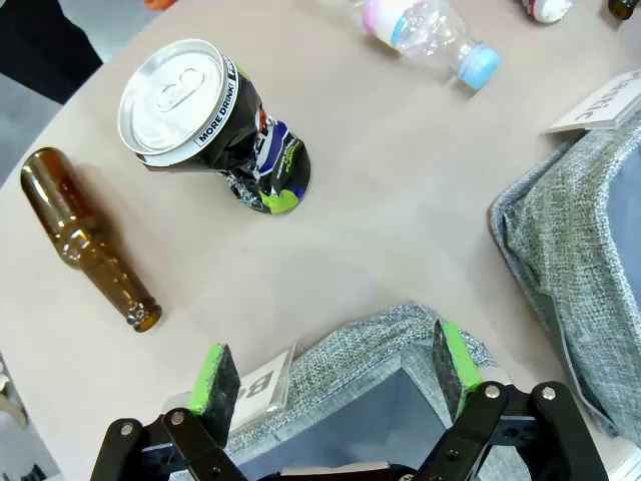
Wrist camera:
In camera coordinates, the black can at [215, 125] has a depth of 5.1 inches.
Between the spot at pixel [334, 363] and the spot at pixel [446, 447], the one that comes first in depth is the spot at pixel [446, 447].
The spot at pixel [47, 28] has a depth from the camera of 19.6 inches.
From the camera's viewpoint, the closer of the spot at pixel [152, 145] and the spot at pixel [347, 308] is the spot at pixel [152, 145].
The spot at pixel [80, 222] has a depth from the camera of 9.0 inches.
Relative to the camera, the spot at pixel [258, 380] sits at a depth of 8.4 inches.
